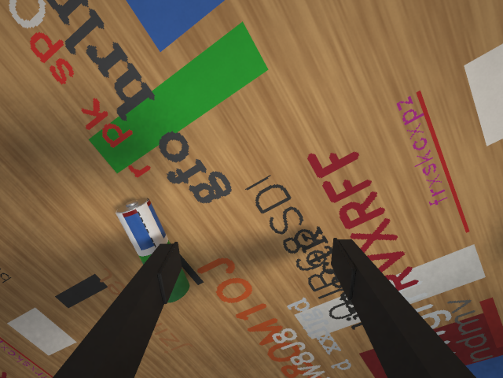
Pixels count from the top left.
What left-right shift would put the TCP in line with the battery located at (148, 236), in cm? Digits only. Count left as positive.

4.6

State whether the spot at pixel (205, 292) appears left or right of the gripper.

left

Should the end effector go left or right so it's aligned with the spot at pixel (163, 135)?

left

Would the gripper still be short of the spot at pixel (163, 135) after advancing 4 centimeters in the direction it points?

No.

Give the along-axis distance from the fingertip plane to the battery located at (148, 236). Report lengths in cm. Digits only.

0.6

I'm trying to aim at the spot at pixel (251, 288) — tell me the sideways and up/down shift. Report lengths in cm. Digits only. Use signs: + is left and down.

[0.2, 3.5]

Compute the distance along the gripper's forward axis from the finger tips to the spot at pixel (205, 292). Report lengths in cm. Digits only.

1.9

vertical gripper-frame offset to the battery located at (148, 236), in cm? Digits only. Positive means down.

-0.4

